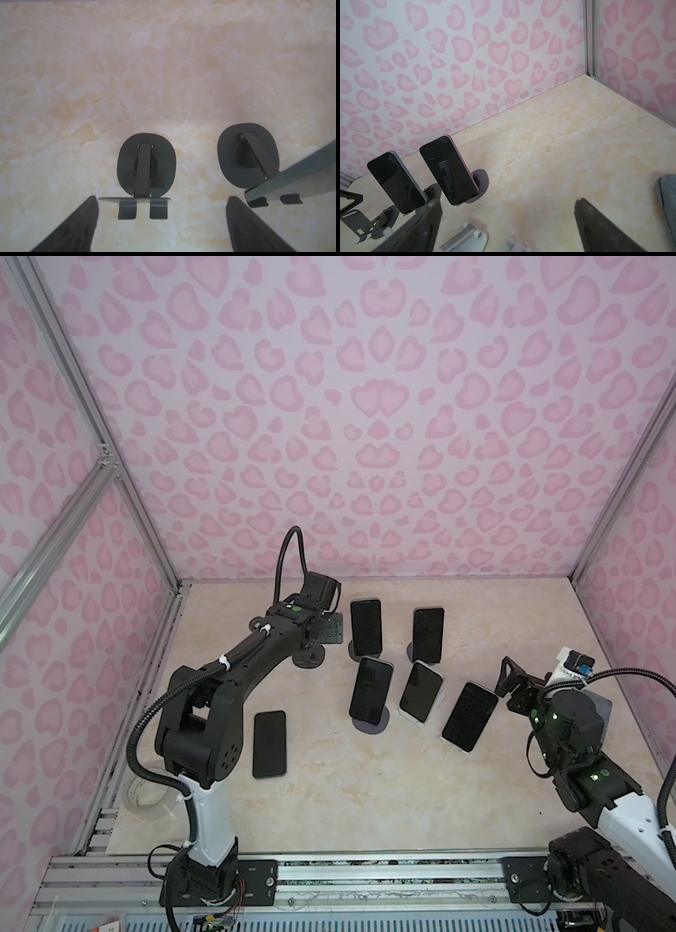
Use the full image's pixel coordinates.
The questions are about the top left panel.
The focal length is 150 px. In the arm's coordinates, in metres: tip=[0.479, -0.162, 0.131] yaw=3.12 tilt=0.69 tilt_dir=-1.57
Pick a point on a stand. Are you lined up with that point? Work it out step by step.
Stand: pixel (146, 165)
Where the gripper would land if it went straight down: (162, 178)
Error right in the image ~ -0.018 m
Error up in the image ~ 0.017 m
Image right, in the arm's axes = (cos(yaw), sin(yaw)) = (cos(3.12), sin(3.12)) = (-1.000, 0.022)
Image up, in the arm's axes = (-sin(yaw), cos(yaw)) = (-0.022, -1.000)
Move = error right * image right + error up * image up = -0.018 * (-1.000, 0.022) + 0.017 * (-0.022, -1.000) = (0.018, -0.017) m
New position = tip + move = (0.479, -0.162) + (0.018, -0.017) = (0.497, -0.179) m
Length of the move = sqrt(0.018**2 + (-0.017)**2) = 0.025 m
Lined up (within 0.02 m)? 0.025 >= 0.02, so no
